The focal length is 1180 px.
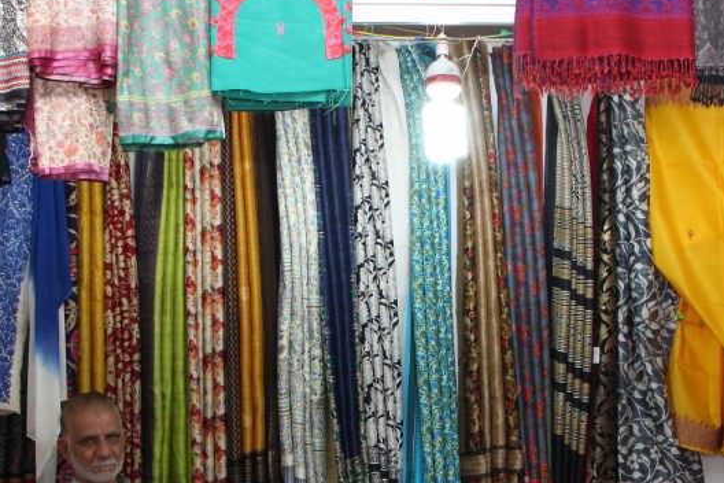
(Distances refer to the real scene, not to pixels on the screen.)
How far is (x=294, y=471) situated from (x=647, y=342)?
4.29 feet

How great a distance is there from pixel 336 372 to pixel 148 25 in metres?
1.64

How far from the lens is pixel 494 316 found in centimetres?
401

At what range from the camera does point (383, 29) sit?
393 centimetres

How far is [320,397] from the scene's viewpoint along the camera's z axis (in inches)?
155

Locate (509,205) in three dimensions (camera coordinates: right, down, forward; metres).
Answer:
(0.51, -0.13, 4.09)

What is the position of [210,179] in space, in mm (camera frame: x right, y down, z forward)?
(-504, -207, 4020)

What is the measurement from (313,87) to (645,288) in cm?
196

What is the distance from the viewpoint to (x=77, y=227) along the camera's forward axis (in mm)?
3957

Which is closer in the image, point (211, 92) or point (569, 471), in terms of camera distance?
point (211, 92)

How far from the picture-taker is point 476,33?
3.96 meters

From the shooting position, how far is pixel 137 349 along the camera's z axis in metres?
3.96

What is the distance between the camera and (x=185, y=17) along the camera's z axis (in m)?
2.61

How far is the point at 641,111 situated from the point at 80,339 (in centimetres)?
209

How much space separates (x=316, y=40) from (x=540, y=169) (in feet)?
5.82

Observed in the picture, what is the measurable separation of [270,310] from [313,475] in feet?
1.87

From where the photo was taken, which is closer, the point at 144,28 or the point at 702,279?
the point at 144,28

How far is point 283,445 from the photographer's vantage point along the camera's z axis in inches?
154

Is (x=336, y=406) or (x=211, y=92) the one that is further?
(x=336, y=406)

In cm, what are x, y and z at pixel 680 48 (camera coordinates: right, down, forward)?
(71, -43, 264)

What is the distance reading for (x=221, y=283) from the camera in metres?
3.98
